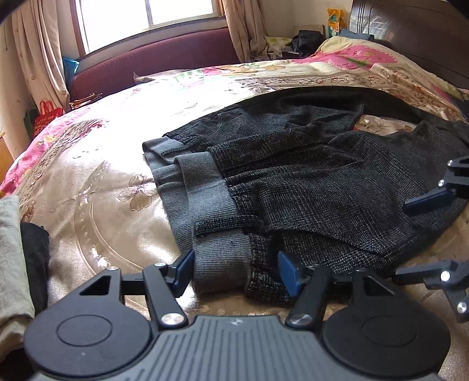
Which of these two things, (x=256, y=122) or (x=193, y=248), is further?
(x=256, y=122)

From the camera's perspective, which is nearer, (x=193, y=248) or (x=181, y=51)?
(x=193, y=248)

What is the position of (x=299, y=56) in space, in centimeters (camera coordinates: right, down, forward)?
(46.4, -108.8, 130.6)

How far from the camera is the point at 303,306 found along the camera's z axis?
67 mm

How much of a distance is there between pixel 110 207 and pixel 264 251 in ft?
0.594

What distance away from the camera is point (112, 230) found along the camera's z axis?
0.646ft

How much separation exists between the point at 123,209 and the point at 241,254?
0.481ft

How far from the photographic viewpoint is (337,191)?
204 millimetres

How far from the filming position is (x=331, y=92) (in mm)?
417

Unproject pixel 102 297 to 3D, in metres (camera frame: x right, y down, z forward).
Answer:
(-0.049, 0.035, 0.063)

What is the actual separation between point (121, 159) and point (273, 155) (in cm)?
22.3

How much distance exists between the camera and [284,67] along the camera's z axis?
2.573 ft

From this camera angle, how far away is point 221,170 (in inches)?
9.46

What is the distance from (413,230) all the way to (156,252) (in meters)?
0.232

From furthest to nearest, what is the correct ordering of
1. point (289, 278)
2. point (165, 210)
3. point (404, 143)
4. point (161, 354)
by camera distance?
1. point (404, 143)
2. point (165, 210)
3. point (289, 278)
4. point (161, 354)

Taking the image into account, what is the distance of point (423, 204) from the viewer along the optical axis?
136 mm

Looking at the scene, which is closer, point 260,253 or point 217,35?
point 260,253

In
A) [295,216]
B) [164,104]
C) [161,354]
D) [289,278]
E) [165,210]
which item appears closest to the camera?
[161,354]

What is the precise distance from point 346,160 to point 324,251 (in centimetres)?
16.7

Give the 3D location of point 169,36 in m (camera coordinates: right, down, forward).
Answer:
(-0.644, -1.577, 1.557)

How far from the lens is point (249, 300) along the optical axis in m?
0.139

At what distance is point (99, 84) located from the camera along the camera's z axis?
1.484 metres

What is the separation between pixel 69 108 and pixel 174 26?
124.4 centimetres
